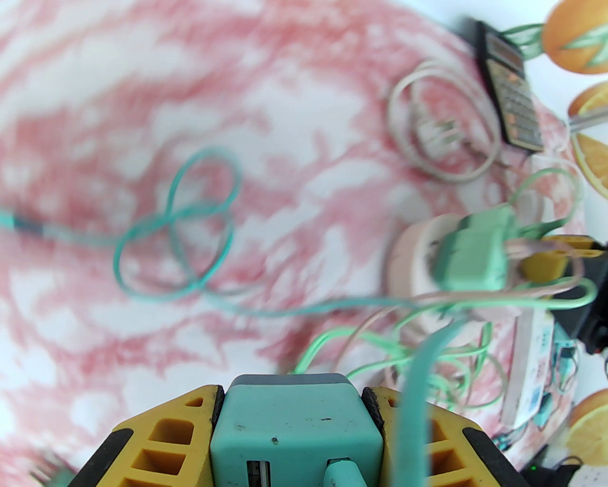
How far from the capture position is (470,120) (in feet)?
0.98

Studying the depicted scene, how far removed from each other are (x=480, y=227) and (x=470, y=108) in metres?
0.20

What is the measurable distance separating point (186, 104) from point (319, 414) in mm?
191

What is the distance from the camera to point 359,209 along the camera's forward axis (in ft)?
0.74

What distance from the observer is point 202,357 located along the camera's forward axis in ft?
0.58

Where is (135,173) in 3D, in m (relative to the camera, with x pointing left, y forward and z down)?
(0.094, 0.170, -0.042)

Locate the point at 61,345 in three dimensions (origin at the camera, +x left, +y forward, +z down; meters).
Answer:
(0.139, 0.143, 0.059)

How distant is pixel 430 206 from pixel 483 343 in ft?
0.50

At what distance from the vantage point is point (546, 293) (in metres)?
0.14

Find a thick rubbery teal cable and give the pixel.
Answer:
[422,362]

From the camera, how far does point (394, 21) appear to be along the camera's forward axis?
0.888 ft

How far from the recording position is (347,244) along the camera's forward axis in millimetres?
221

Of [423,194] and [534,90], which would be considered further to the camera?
[534,90]

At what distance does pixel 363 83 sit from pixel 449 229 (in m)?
0.14

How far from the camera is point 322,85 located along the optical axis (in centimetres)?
22.4

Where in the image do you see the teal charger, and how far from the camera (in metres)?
[294,429], 0.059 metres

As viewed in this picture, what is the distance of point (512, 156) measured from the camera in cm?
33.4

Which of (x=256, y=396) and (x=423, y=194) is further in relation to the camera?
(x=423, y=194)

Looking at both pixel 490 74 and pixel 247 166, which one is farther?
pixel 490 74

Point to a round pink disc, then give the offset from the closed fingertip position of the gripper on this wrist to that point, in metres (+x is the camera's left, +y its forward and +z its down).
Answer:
(410, 256), offset (-0.083, 0.115, -0.038)
